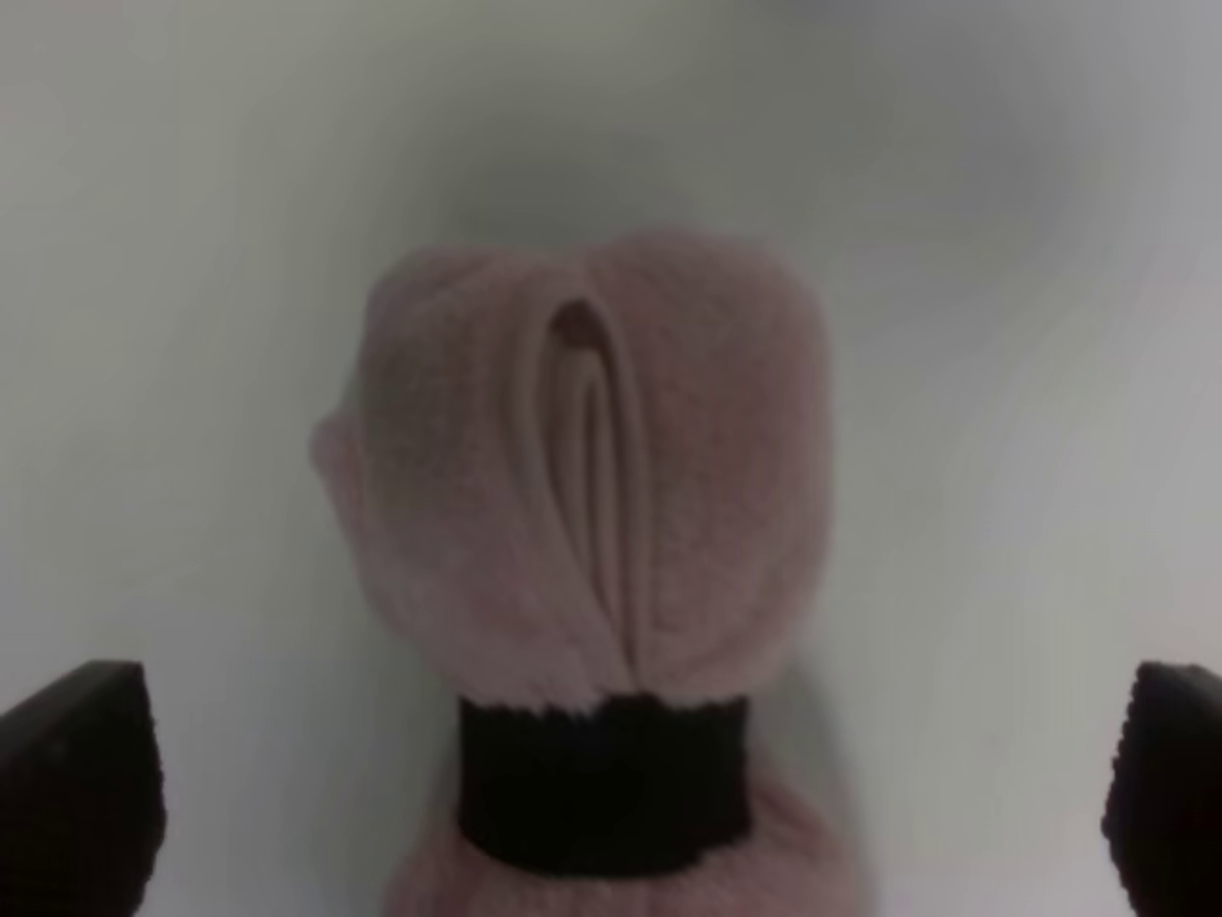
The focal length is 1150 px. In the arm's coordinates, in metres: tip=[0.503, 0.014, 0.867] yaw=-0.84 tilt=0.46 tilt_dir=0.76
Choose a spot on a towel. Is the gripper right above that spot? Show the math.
Towel: at (594, 480)
Spot straight below the gripper: (640, 676)
Gap right in the image ≈ -0.007 m
Gap up in the image ≈ 0.032 m
Image right, in the arm's axes = (cos(yaw), sin(yaw)) = (cos(-0.84), sin(-0.84)) = (0.667, -0.745)
Image up, in the arm's axes = (-sin(yaw), cos(yaw)) = (0.745, 0.667)
Move = gap right * image right + gap up * image up = -0.007 * (0.667, -0.745) + 0.032 * (0.745, 0.667) = (0.019, 0.027) m
Target = tip + move = (0.503, 0.014) + (0.019, 0.027) = (0.522, 0.041) m
Length of the move = sqrt(0.019^2 + 0.027^2) = 0.033 m
Lined up (within 0.02 m)? 0.033 >= 0.02, so no
